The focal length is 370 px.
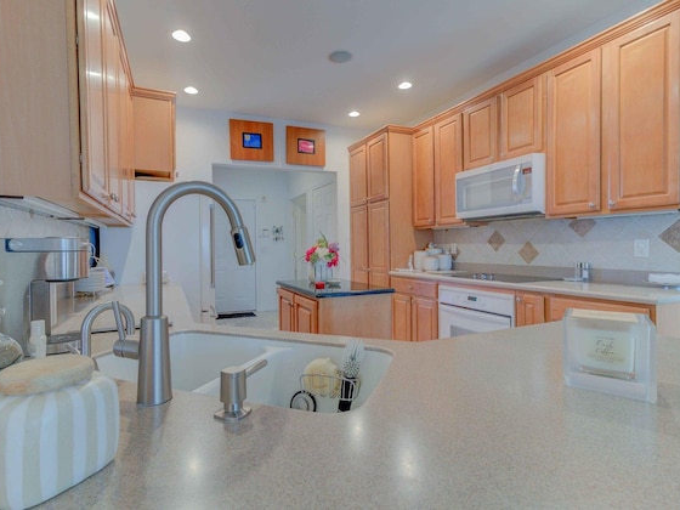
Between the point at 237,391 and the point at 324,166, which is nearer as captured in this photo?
the point at 237,391

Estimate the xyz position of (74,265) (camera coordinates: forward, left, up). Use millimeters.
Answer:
(1067, 795, -31)

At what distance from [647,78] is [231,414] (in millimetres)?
2837

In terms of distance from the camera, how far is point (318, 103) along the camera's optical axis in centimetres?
416

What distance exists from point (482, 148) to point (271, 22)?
2057mm

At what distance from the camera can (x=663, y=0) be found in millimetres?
2236

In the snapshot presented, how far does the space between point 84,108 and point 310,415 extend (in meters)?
1.24

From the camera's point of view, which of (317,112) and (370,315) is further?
(317,112)

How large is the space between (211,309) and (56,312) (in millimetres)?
2620

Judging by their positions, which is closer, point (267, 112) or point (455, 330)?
point (455, 330)

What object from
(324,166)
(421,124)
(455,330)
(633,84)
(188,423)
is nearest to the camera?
(188,423)

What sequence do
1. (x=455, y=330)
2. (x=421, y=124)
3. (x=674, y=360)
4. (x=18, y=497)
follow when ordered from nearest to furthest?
(x=18, y=497) → (x=674, y=360) → (x=455, y=330) → (x=421, y=124)

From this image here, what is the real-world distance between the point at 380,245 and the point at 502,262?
1.31m

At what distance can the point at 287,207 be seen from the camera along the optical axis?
685 cm

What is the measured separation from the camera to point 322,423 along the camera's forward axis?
2.04 feet

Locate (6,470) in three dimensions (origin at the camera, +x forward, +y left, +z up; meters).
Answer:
(0.40, 0.37, -0.24)

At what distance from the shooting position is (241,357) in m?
1.21

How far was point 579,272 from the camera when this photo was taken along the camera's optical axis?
9.42ft

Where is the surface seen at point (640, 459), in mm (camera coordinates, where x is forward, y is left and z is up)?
(528, -410, -280)

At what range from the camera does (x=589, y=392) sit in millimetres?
760

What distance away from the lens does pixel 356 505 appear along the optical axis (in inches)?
16.7

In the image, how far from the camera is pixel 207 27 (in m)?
2.64

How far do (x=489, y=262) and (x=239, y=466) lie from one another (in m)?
3.66
